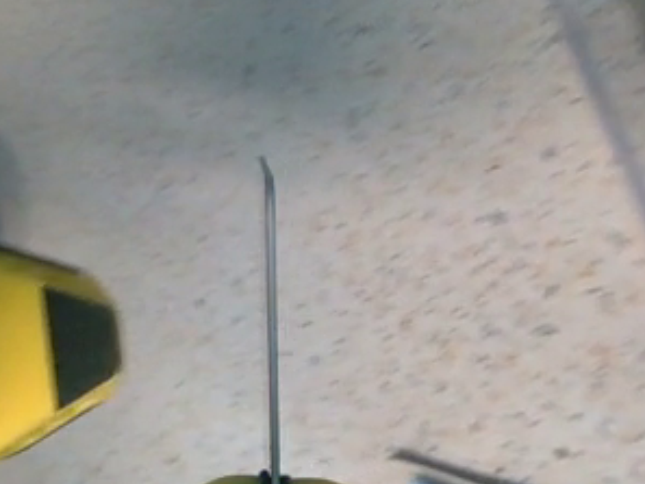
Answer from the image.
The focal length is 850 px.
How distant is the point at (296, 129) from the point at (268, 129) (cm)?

roughly 1.6 centimeters

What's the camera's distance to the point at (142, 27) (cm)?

roughly 41.4 centimeters

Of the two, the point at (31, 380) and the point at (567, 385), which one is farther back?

the point at (567, 385)

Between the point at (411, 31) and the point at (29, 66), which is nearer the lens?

the point at (411, 31)

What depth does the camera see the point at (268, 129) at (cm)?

roughly 35.1 centimeters

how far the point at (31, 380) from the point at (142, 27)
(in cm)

roughly 26.1 centimeters

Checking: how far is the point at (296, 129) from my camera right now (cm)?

roughly 34.0 centimeters

